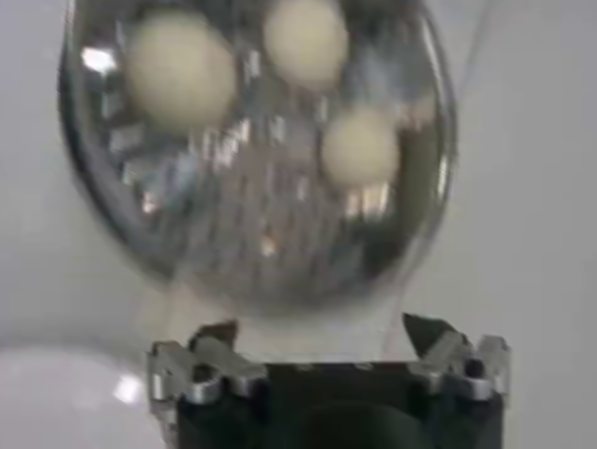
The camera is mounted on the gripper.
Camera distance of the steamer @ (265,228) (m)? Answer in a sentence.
It's roughly 0.330 m from the lens.
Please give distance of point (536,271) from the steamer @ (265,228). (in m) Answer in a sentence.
I'd say 0.336 m.
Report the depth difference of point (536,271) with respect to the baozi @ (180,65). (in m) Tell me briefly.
0.212 m farther.
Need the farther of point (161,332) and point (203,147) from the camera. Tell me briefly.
Point (161,332), I'd say.
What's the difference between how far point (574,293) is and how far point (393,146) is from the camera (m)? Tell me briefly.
Roughly 0.081 m farther from the camera.
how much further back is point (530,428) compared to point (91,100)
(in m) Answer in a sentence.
Point (530,428) is 0.137 m farther back.
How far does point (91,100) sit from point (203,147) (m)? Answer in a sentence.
That's roughly 0.079 m.
